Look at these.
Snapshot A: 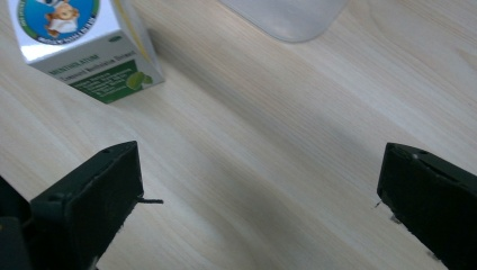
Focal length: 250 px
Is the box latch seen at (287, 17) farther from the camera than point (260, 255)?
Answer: Yes
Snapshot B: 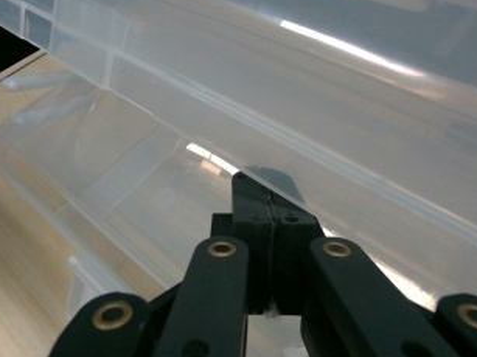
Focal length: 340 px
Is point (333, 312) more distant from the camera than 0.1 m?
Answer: No
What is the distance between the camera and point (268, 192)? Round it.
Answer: 0.10 m
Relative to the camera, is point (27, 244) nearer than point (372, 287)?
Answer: No
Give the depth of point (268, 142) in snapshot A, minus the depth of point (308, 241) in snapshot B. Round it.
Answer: 0.08 m
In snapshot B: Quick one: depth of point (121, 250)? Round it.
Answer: 0.30 m
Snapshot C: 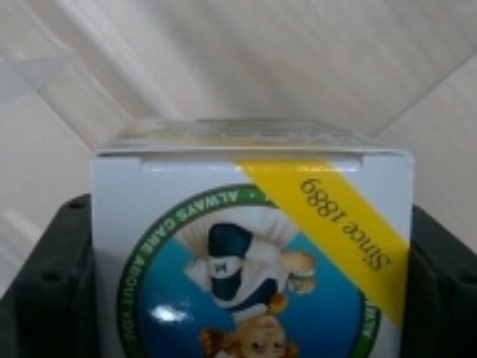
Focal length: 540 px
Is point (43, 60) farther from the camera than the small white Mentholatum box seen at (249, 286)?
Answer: Yes
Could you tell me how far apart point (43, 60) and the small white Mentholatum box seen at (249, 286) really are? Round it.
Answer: 0.14 m
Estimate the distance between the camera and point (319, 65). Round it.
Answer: 0.19 m
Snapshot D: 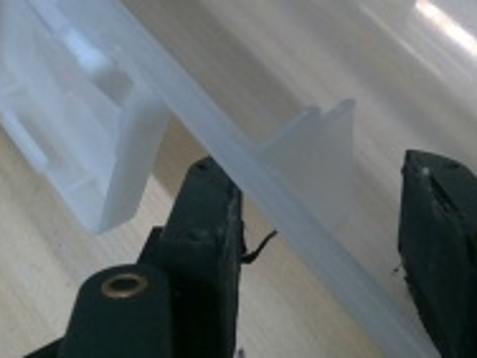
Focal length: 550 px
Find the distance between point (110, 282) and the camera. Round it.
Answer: 0.07 m
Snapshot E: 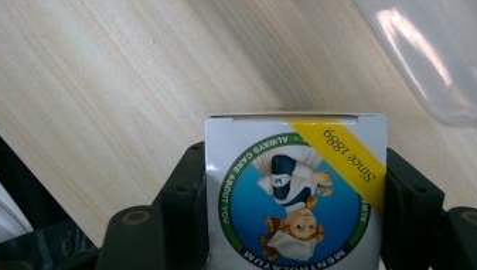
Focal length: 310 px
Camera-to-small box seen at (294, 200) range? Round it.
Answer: 0.07 m
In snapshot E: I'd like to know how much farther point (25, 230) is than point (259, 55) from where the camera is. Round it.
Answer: 0.07 m
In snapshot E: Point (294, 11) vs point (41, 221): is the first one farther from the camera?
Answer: No
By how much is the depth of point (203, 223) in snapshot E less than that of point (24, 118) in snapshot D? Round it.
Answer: 0.07 m
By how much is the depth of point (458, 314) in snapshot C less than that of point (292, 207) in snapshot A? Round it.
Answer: 0.08 m
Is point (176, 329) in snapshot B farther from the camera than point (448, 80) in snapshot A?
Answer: No
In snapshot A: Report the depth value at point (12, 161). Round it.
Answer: 0.17 m
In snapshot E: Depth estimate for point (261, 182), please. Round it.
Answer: 0.07 m
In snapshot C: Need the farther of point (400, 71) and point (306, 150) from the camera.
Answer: Point (400, 71)
